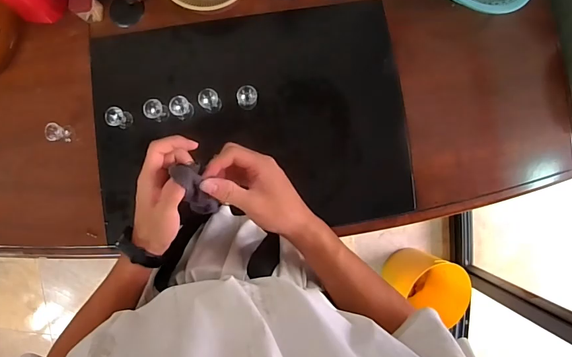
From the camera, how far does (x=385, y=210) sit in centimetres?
69.0

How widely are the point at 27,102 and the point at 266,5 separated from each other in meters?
0.478

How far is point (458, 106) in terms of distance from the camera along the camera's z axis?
0.699m

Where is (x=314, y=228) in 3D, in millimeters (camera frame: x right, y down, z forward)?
(32, 55, 440)

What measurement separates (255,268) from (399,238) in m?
1.129

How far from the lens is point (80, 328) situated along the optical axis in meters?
0.391

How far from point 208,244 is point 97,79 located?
1.269 feet

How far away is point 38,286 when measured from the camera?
134.4cm

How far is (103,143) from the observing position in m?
0.649

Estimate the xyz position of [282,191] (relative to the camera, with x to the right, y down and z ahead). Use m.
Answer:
(-0.003, 0.014, 0.434)

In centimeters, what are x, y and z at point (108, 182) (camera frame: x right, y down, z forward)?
(-30.1, 1.2, 65.2)

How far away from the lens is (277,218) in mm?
424

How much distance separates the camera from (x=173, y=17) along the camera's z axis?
0.650 meters

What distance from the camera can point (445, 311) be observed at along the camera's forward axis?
1.239 m

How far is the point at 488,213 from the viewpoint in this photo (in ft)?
5.186
